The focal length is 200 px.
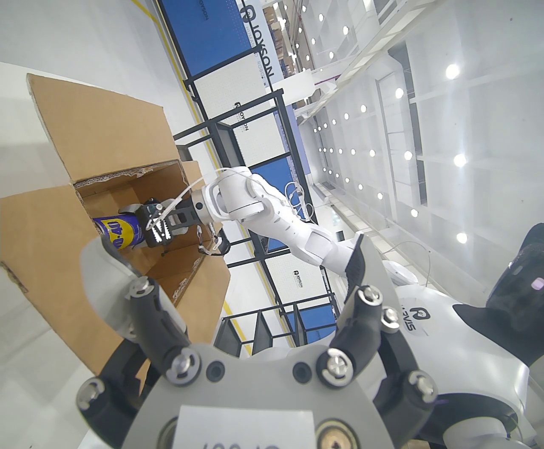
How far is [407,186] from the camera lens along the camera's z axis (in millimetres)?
4704

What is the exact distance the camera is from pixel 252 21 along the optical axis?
249.5 centimetres

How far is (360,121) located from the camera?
17.215 feet

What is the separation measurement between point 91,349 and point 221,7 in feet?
12.282

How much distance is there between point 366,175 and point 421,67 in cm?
274.3

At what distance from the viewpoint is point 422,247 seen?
462.9cm

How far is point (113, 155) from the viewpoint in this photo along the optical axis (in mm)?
293

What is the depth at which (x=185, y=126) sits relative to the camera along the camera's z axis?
8.014 ft

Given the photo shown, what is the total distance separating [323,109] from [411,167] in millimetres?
3192

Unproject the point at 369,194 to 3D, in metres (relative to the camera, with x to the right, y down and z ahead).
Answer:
(3.247, -1.011, 5.948)

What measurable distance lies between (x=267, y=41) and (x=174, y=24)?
128.5 centimetres

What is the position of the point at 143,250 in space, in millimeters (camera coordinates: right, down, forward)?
(-295, 56, 511)

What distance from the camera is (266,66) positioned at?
2689 mm

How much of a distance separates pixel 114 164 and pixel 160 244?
0.135m

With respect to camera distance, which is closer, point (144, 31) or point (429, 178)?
point (144, 31)

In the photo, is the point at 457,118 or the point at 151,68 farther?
the point at 457,118

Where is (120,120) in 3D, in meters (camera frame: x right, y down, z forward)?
(-0.226, -0.173, 0.316)

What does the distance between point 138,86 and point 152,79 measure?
0.355 meters

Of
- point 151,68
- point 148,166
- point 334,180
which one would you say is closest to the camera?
point 148,166

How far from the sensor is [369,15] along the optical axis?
3.525 m

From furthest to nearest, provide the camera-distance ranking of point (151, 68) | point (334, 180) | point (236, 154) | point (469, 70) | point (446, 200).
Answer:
point (334, 180)
point (446, 200)
point (469, 70)
point (151, 68)
point (236, 154)

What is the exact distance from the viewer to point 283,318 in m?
3.769

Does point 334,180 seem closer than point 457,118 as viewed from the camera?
No
